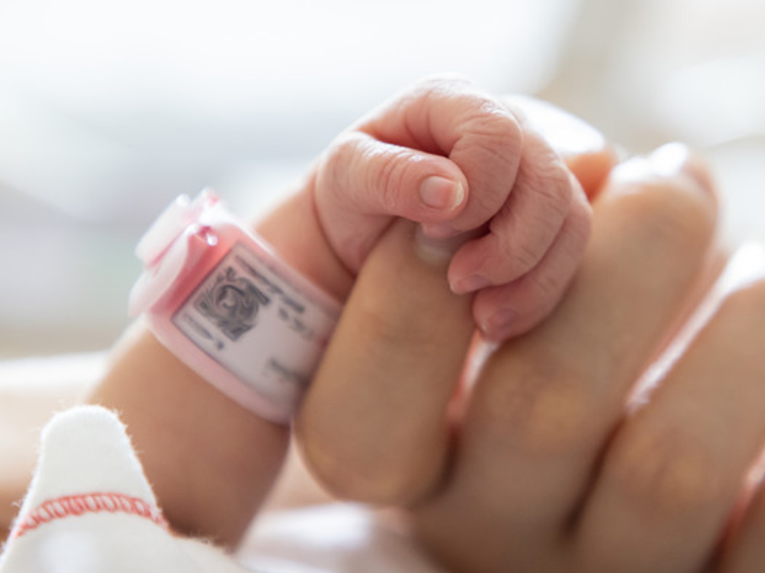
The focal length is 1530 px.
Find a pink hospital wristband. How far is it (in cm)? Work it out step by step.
Position in the image: (231, 307)
Edge pixels: (156, 220), (304, 389)
Size in the image = √((304 - 156)² + (389 - 220)²) = 225 px
Real size ≈ 3.6 cm
Depth = focal length · real size / size in the image = 1530 · 3.6 / 225 = 24.5 cm
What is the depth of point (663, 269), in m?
0.258
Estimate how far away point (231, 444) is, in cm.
25.2
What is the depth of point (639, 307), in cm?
25.5
